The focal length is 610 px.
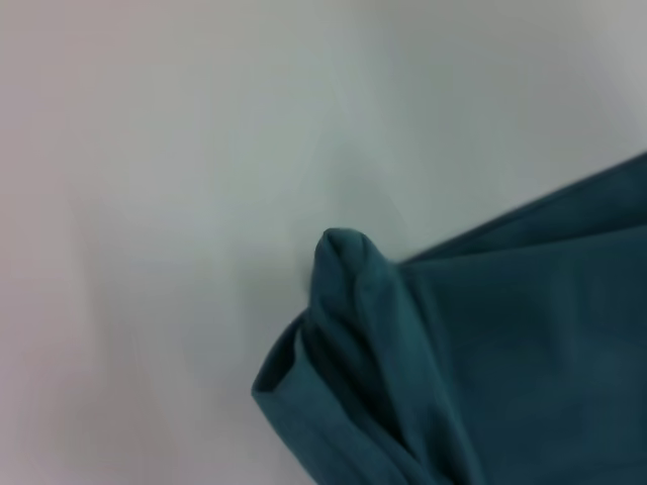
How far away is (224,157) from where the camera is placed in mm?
289

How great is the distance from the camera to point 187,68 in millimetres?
301

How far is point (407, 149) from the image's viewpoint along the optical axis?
305mm

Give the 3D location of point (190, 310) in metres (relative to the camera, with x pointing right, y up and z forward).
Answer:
(-0.054, -0.028, 0.264)

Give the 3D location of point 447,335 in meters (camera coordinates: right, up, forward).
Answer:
(0.058, -0.040, 0.275)

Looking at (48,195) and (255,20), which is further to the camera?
(255,20)

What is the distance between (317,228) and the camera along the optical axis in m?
0.284

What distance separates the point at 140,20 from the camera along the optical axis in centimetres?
30.6

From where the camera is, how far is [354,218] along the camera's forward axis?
0.946 feet

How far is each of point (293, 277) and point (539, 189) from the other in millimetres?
132

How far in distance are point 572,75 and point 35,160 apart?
27.3 centimetres

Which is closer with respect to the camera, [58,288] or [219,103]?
[58,288]

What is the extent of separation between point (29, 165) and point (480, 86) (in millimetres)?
222

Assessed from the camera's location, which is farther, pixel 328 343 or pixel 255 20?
pixel 255 20

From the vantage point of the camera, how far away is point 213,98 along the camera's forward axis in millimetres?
298

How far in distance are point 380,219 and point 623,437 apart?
14.2 centimetres

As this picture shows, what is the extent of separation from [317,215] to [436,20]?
0.133 m

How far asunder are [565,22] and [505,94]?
0.063 metres

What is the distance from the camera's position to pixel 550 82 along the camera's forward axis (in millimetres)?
330

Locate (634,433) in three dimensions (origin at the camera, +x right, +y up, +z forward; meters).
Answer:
(0.139, -0.082, 0.271)

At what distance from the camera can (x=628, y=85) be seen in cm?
33.7
